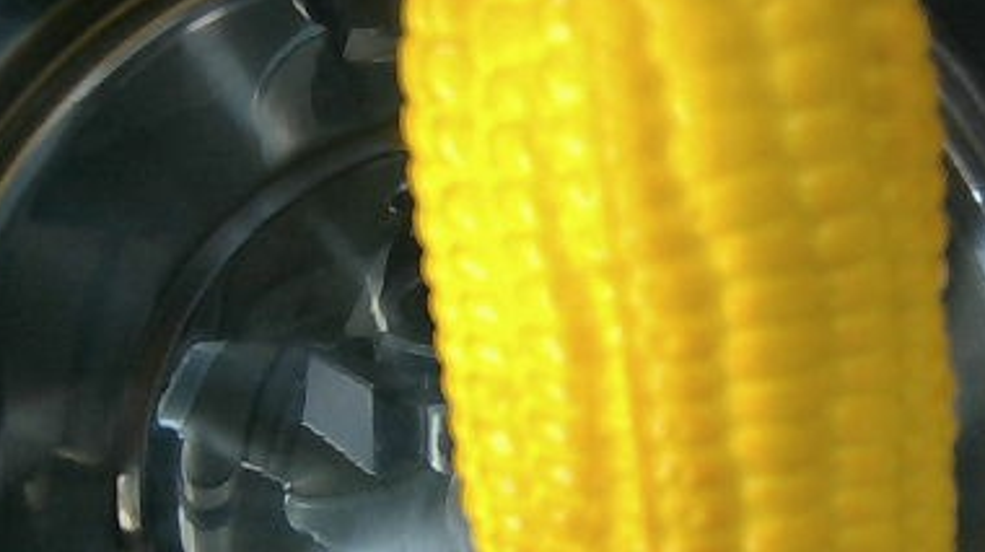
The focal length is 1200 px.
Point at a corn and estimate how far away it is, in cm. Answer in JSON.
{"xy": [677, 141], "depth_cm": 9.6}
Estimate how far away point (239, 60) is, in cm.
18.3
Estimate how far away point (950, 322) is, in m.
0.196
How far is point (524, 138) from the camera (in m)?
0.099
